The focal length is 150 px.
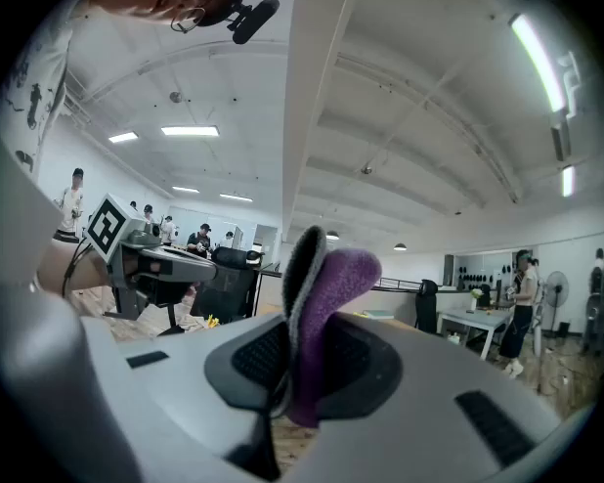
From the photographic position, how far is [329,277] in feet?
0.282

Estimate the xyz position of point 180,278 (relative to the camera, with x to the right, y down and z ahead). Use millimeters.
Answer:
(-162, 50, 163)

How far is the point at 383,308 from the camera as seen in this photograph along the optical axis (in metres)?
1.330

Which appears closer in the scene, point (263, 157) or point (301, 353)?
point (301, 353)

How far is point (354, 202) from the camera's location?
486.7cm

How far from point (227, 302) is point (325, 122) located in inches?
118.94

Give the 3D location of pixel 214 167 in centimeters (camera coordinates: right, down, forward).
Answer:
(-272.4, -227.0, 389.7)

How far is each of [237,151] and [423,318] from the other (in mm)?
4644

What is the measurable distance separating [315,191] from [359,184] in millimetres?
1446

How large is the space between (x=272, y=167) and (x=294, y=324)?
4.279m

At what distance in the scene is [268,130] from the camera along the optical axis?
249.8 cm

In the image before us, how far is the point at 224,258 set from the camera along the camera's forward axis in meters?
1.276

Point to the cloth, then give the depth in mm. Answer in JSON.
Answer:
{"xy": [321, 312], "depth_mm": 84}

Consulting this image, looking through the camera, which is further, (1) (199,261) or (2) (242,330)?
(1) (199,261)

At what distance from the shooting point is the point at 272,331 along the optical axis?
7.9cm

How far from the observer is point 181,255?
0.211m

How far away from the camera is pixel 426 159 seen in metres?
2.357

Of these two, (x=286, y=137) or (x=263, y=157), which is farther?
(x=263, y=157)
